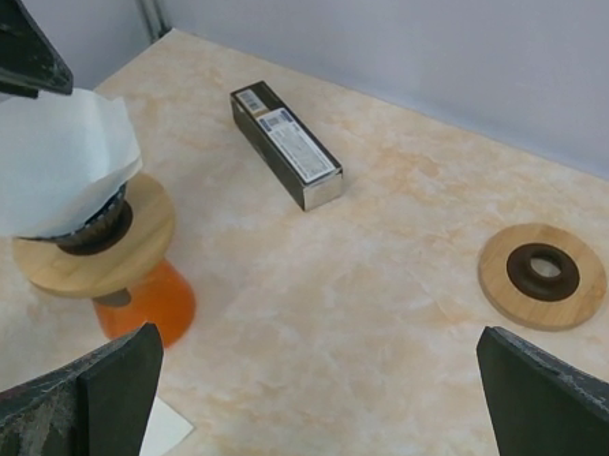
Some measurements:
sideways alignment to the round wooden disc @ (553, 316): 21 centimetres to the right
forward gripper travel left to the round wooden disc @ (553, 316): 20 centimetres
